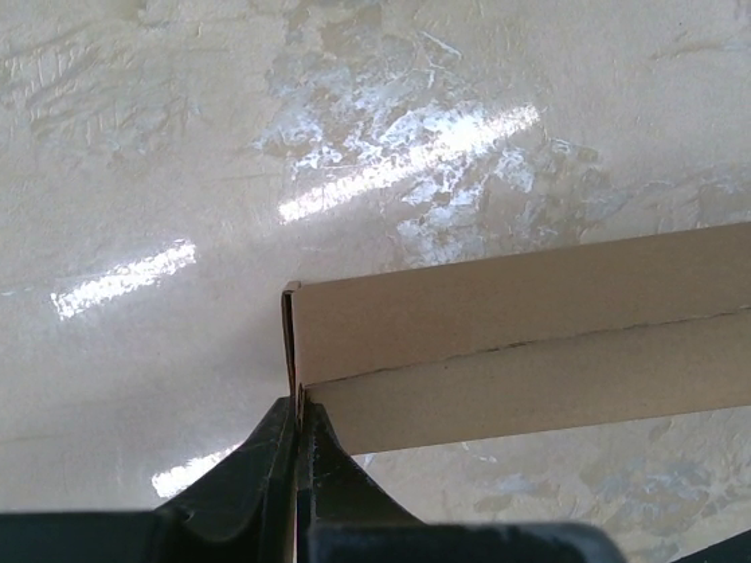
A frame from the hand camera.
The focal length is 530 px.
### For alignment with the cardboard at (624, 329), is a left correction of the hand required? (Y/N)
N

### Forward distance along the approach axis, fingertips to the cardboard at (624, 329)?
around 0.013 metres

